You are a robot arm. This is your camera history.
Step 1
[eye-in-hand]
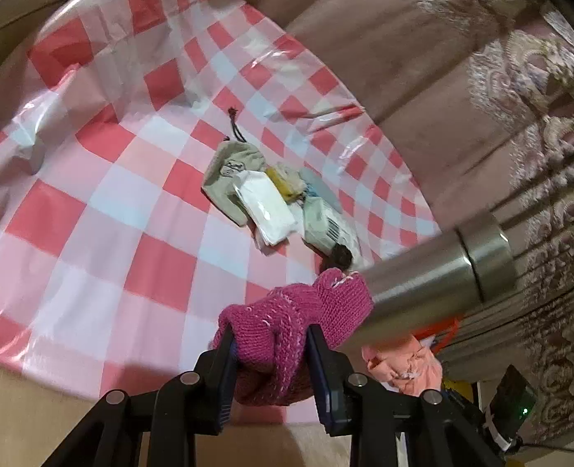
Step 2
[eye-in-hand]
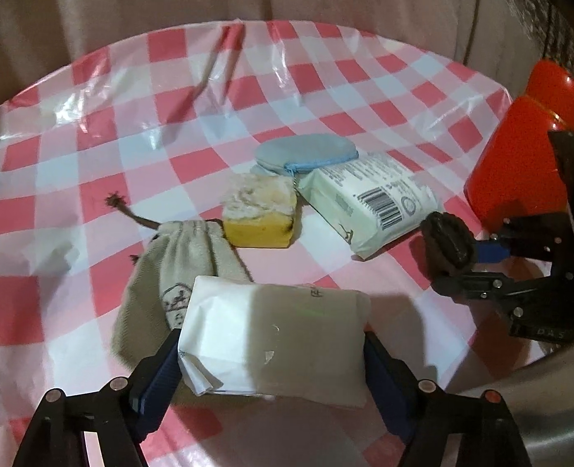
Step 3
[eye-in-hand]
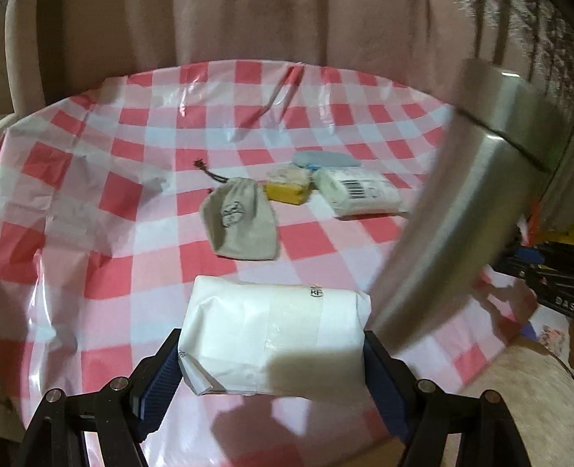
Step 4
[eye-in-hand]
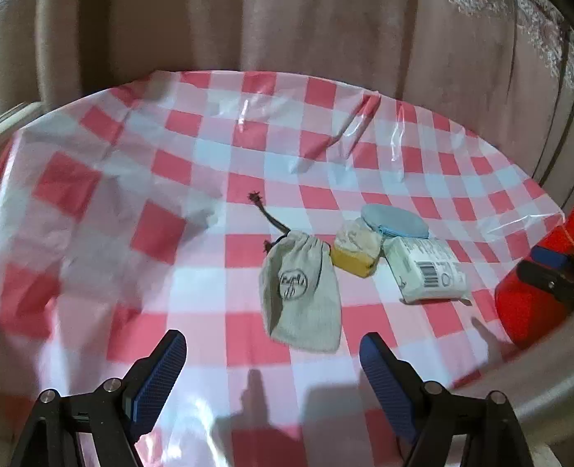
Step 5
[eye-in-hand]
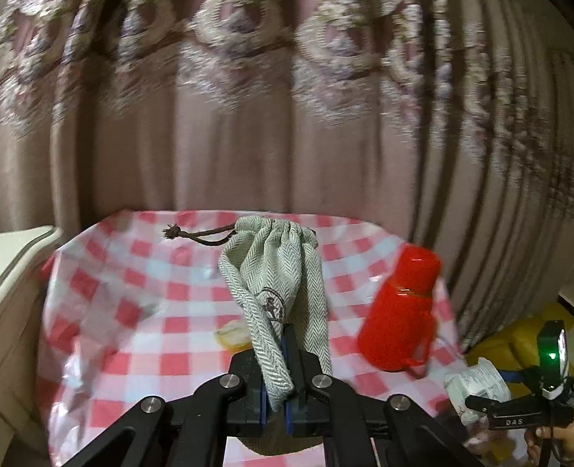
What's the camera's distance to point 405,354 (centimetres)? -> 38.9 cm
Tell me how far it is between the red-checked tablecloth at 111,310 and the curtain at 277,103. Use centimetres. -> 61.3 cm
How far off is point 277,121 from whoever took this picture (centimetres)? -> 63.3 cm
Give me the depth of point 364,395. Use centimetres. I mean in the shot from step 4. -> 18.0 cm
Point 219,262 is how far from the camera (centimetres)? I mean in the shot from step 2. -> 16.5 cm
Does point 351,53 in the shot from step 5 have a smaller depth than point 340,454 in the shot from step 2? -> No
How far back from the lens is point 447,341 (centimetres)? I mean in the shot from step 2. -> 14.4 cm
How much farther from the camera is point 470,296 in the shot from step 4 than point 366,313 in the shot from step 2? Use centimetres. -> 18.1 cm
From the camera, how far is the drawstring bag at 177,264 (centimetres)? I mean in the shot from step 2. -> 15.3 cm
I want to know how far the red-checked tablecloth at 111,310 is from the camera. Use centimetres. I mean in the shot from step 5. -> 37.4 cm
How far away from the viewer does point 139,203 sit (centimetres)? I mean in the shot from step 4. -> 22.3 cm
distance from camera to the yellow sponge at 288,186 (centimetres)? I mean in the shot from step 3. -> 32.4 cm
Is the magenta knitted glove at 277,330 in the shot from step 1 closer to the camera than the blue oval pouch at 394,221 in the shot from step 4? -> Yes
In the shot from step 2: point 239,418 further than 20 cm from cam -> No
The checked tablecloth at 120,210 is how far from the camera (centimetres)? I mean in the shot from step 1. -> 17.9 cm
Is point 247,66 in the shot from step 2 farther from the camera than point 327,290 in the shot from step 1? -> Yes
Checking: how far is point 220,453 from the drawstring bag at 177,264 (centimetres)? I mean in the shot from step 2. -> 11.9 cm
